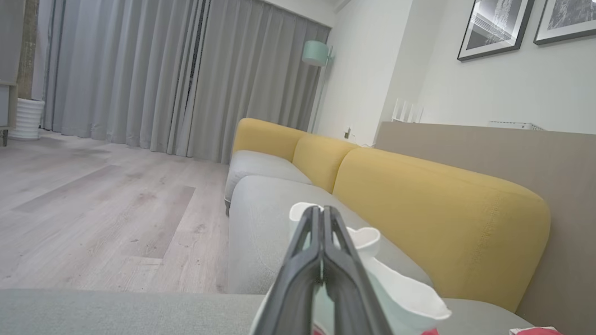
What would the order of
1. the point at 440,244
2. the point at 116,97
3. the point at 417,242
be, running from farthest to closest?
the point at 116,97 → the point at 417,242 → the point at 440,244

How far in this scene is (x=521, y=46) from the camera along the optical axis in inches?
51.92

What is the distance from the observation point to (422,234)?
0.914m

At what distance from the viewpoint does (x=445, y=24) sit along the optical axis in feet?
6.336

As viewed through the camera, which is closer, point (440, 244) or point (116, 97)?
point (440, 244)

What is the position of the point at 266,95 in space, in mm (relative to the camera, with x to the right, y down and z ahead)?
(-399, -929, 3672)

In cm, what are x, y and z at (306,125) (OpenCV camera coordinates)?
(12.7, -57.0, 385.7)

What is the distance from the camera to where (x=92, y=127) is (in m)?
3.272

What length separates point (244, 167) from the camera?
6.150ft

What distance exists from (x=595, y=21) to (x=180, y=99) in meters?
3.572

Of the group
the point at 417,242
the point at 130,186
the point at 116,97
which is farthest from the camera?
the point at 116,97

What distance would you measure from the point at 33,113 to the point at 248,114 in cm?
204.2

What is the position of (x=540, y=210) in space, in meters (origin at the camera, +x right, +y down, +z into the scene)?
(0.719, 0.125, 0.736)

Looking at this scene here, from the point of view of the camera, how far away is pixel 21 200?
1399 mm

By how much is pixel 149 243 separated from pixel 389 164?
1161 mm

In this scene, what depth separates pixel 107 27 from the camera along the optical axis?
3173mm

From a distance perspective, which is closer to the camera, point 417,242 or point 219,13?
point 417,242

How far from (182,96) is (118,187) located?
5.986 ft

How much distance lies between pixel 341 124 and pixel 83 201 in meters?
2.046

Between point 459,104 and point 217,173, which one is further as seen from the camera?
point 217,173

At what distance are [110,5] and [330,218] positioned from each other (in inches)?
159.88

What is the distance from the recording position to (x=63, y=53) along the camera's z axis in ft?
10.193

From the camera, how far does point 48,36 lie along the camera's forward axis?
9.991 feet
